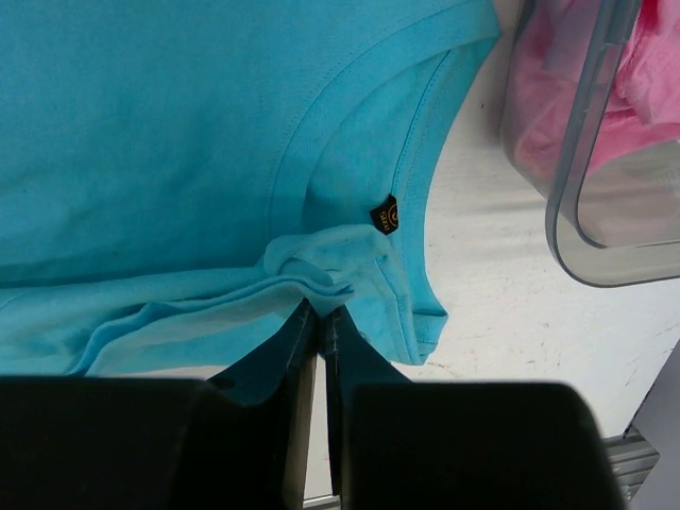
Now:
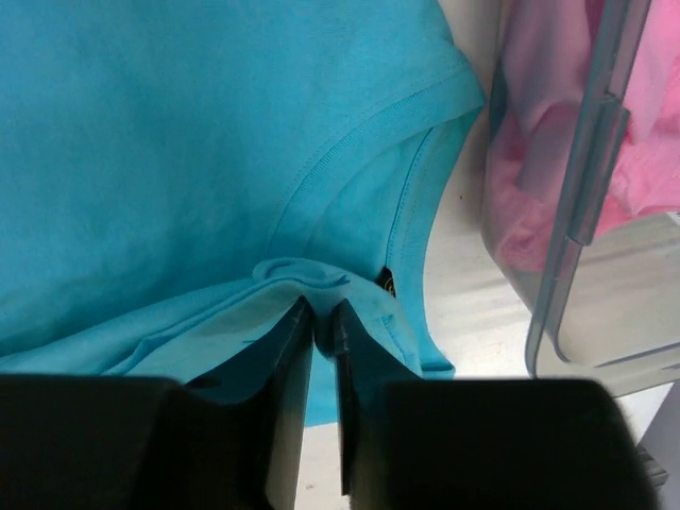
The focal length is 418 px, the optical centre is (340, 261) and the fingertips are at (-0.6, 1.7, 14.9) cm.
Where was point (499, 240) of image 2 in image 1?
[519, 139]
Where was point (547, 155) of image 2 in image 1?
[575, 32]
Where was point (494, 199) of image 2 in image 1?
[517, 96]
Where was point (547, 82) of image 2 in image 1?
out of view
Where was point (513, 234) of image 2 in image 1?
[533, 136]
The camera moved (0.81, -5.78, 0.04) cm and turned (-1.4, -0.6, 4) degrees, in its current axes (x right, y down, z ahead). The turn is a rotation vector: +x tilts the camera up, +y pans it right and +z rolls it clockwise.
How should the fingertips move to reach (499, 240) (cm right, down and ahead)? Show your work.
In image 1: (519, 139)
Lens distortion: small
With the camera's turn undone = (519, 139) rotated by (1.4, 0.6, -4) degrees = (516, 115)
Parallax in y = 115 - 240 = -125 px
Pixels from centre = 115 - 261 = -146 px
Depth = (focal length × move down - pixels from centre × move ahead) / parallax = (418 × (-5.78) - (-146) × 0.04) / (-125) = (-2416.04 - (-5.84)) / (-125) = -2410.2 / (-125) = 19.3 cm
Right of the camera = (x - centre x) × depth / focal length = (499 - 340) × 19.3 / 418 = 7.3 cm
Down from the camera = (y - centre y) × depth / focal length = (240 - 261) × 19.3 / 418 = -1.0 cm
From the fingertips = (right, down, depth) - fingertips = (7.3, -1.0, 19.3) - (-0.6, 1.7, 14.9) = (7.9, -2.7, 4.4) cm
Between the fingers? no
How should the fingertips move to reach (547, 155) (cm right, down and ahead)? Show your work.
In image 1: (575, 32)
Lens distortion: small
With the camera's turn undone = (575, 32) rotated by (1.4, 0.6, -4) degrees = (567, 1)
Parallax in y = 1 - 155 = -154 px
Pixels from centre = 1 - 261 = -260 px
Depth = (focal length × move down - pixels from centre × move ahead) / parallax = (418 × (-5.78) - (-260) × 0.04) / (-154) = (-2416.04 - (-10.4)) / (-154) = -2405.64 / (-154) = 15.6 cm
Right of the camera = (x - centre x) × depth / focal length = (547 - 340) × 15.6 / 418 = 7.7 cm
Down from the camera = (y - centre y) × depth / focal length = (155 - 261) × 15.6 / 418 = -4.0 cm
From the fingertips = (right, down, depth) - fingertips = (7.7, -4.0, 15.6) - (-0.6, 1.7, 14.9) = (8.3, -5.7, 0.7) cm
Between the fingers? no
